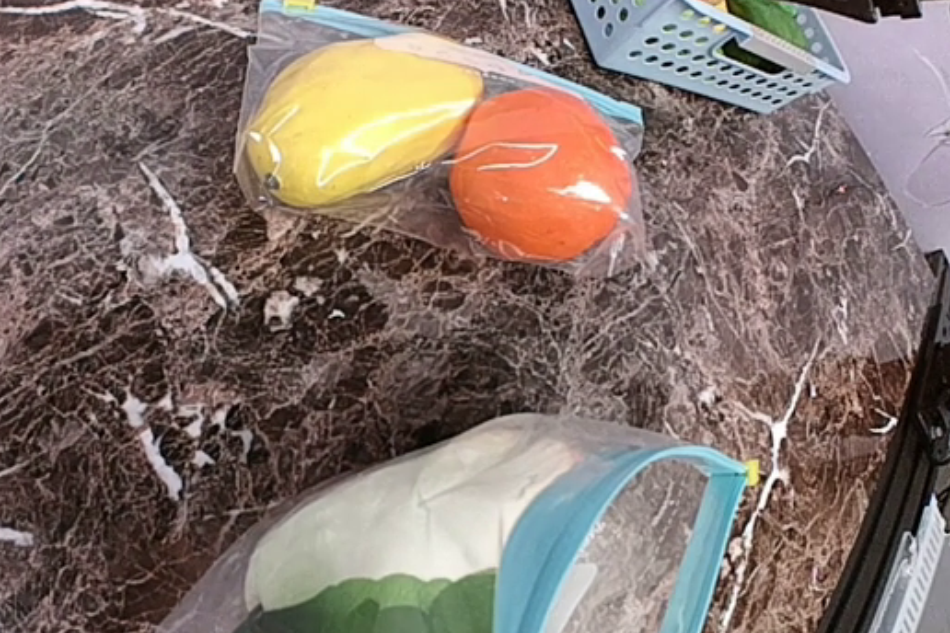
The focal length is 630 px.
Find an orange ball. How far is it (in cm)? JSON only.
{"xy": [540, 168], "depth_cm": 22.2}
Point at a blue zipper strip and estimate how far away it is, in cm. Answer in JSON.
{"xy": [347, 21], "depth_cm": 25.3}
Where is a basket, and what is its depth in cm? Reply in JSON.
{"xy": [647, 30], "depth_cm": 31.7}
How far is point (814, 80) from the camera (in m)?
0.387
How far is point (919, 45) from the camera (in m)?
0.508
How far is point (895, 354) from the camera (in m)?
0.481
